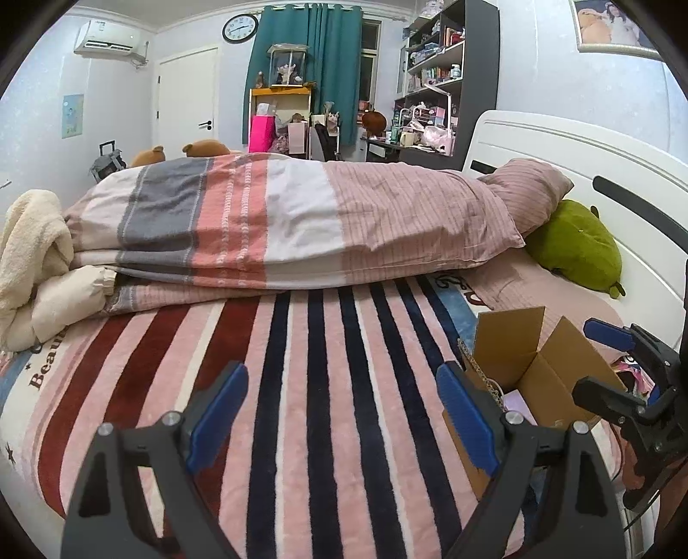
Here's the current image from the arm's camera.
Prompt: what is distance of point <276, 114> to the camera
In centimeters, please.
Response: I'd say 220.1 centimeters.

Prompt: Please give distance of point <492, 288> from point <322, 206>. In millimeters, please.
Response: My estimate is 438 millimeters.

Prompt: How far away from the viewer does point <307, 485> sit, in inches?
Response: Approximately 9.6 inches.

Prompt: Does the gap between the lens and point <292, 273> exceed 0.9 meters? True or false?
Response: false

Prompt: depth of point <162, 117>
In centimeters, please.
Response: 205.3 centimeters from the camera.

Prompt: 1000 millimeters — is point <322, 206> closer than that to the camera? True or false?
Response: true

